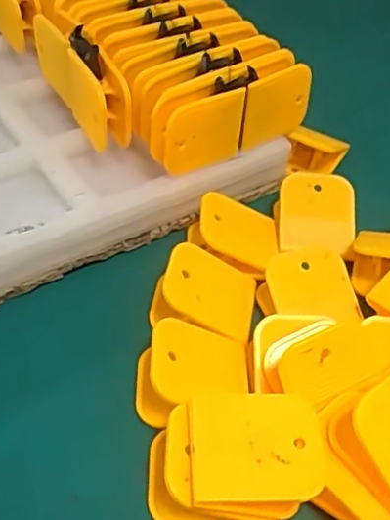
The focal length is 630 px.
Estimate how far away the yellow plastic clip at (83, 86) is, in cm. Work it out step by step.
Opposite edges: (37, 14), (129, 145)
True size ≈ 10.4 cm
Size in pixels = √((129 − 37)² + (145 − 14)²) = 160 px
Depth = focal length × true size ÷ size in pixels = 630 × 10.4 ÷ 160 = 41.0 cm
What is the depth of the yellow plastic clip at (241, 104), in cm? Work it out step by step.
Opposite edges: (151, 140), (311, 82)
True size ≈ 10.7 cm
Size in pixels = √((311 − 151)² + (140 − 82)²) = 170 px
Depth = focal length × true size ÷ size in pixels = 630 × 10.7 ÷ 170 = 39.7 cm
